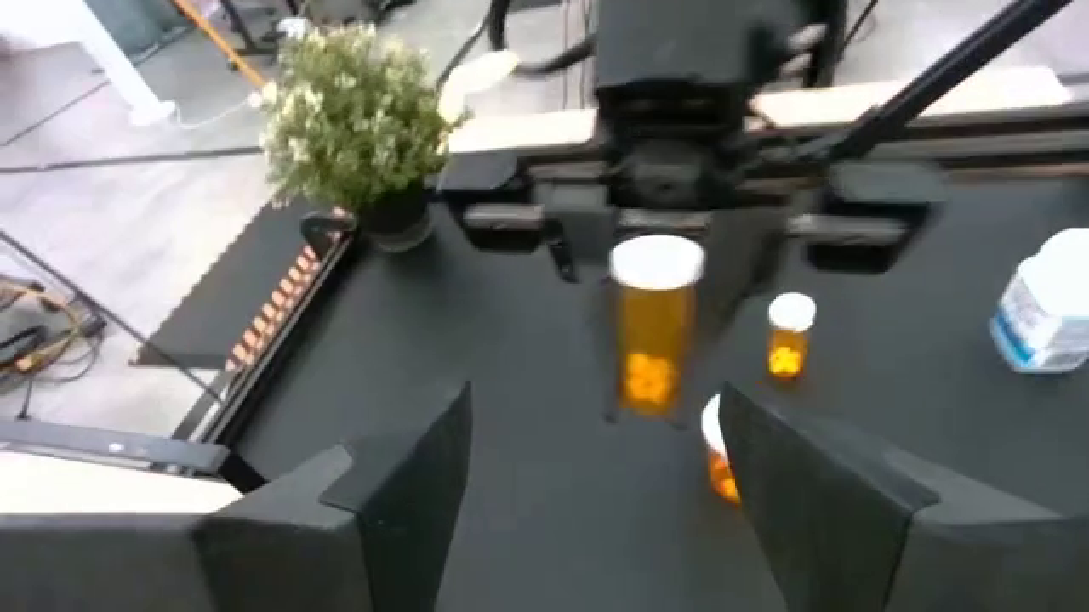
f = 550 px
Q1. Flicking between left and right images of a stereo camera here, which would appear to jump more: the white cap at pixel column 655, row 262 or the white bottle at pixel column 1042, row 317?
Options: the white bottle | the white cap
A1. the white cap

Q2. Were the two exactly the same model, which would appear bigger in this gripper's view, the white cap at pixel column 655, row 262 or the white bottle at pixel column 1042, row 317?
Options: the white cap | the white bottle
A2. the white cap

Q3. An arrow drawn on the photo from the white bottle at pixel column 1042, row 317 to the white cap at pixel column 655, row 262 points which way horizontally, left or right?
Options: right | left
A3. left

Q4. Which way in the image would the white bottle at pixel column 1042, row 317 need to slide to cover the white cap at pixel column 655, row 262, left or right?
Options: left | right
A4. left

